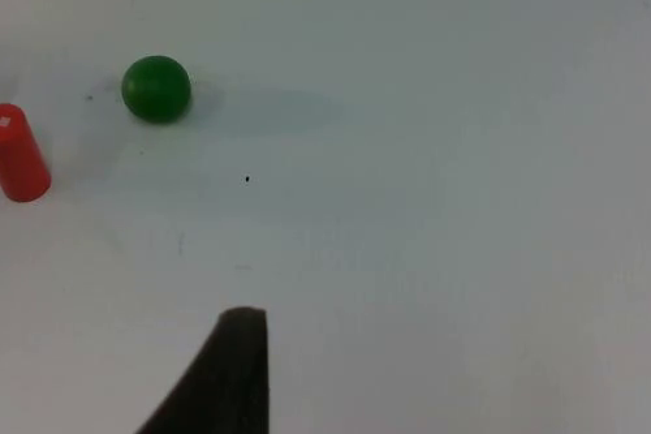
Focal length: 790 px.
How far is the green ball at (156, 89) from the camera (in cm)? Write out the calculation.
Physical size ~ 4.3 cm
Edge pixels: (121, 89), (190, 89)
Apparent size = 190 - 121 = 69 px
Depth = focal length * physical size / apparent size = 790 * 4.3 / 69 = 49.2 cm
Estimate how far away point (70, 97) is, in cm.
54.1
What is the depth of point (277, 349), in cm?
41.8
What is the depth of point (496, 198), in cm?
47.8
